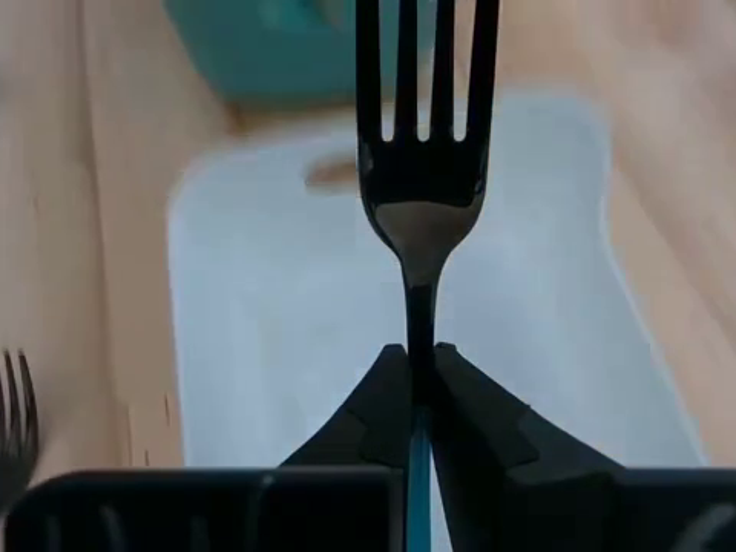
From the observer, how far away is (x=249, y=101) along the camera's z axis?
0.264m

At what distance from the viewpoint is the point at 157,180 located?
25.5cm

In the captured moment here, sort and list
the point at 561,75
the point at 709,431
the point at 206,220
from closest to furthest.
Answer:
1. the point at 709,431
2. the point at 206,220
3. the point at 561,75

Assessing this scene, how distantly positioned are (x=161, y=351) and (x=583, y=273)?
19.0cm

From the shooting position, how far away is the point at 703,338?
0.685 feet

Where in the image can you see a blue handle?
[419, 499]

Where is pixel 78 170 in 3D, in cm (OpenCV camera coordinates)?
(-15.0, -5.5, 26.0)

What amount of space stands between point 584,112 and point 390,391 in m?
0.232

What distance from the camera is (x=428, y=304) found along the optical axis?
99 millimetres

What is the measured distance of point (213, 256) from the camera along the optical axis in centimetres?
23.6

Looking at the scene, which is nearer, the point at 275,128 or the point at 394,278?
the point at 394,278

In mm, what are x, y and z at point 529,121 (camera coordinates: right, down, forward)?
(84, -80, 257)

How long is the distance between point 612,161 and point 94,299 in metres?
0.257

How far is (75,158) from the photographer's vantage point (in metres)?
0.263

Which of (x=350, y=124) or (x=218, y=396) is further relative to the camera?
(x=350, y=124)

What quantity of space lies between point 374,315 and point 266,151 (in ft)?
0.350

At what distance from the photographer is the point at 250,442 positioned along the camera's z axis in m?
0.202

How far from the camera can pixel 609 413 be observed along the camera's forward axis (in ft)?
0.644
